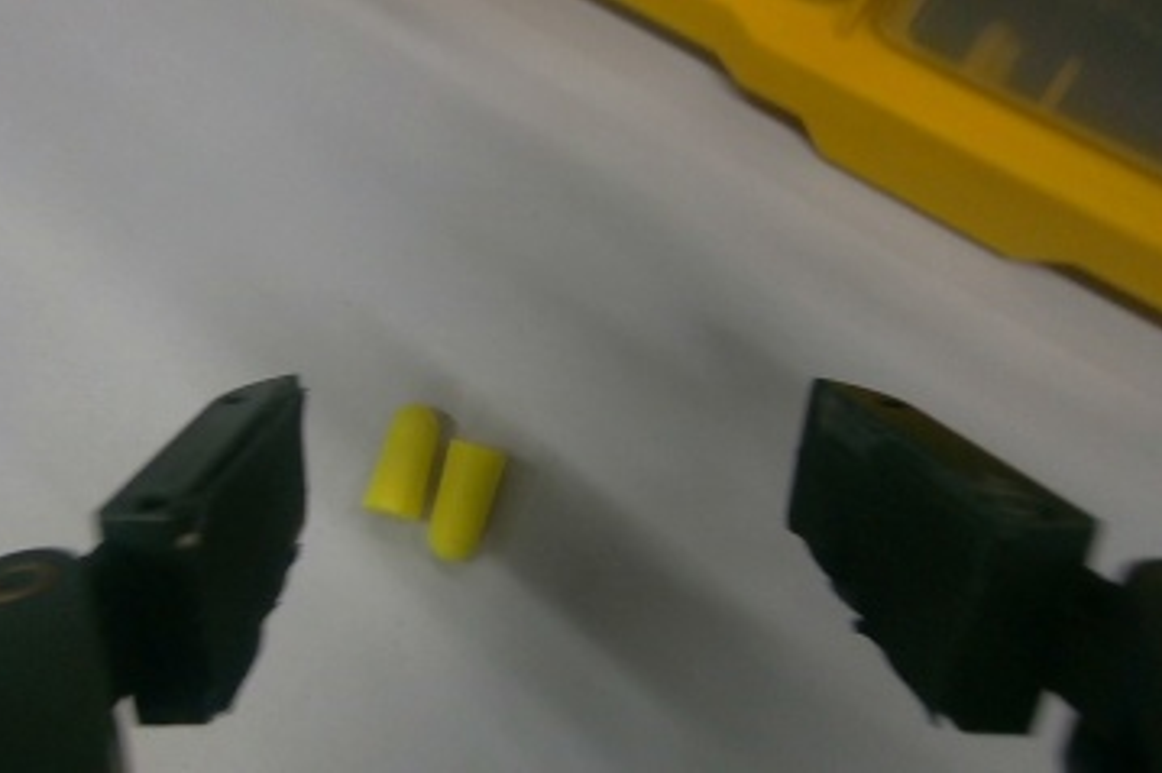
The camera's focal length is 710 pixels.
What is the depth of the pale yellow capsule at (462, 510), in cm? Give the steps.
Physical span: about 2.3 cm
Edges: (451, 556), (478, 447)
Span in pixels = sqrt((478 - 451)^2 + (556 - 447)^2) = 112 px
Distance = focal length * physical span / span in pixels = 710 * 2.3 / 112 = 14.6 cm
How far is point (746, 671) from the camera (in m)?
0.140
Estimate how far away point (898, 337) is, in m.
0.156
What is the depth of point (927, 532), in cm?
7.2
